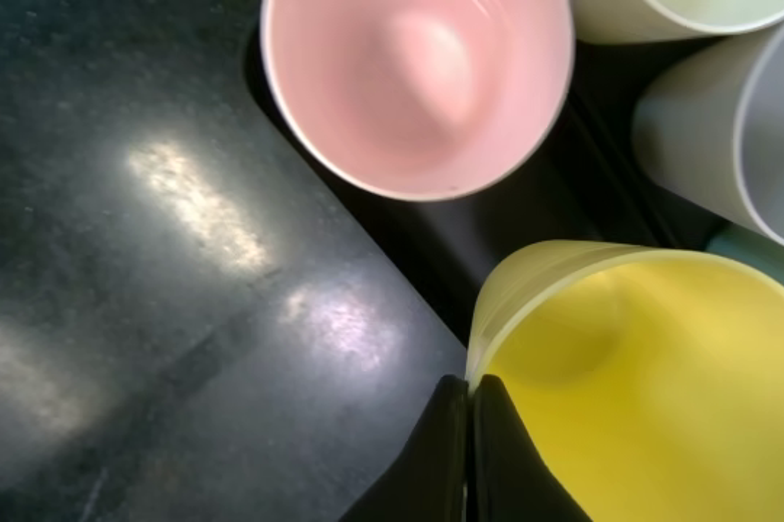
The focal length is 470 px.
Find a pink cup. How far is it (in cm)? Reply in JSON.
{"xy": [420, 81], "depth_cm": 19.9}
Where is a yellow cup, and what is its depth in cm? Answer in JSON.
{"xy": [659, 355], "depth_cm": 14.6}
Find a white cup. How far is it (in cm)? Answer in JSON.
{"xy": [776, 129], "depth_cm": 16.7}
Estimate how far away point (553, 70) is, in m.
0.128
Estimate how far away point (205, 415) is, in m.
0.225
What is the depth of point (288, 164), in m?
0.204
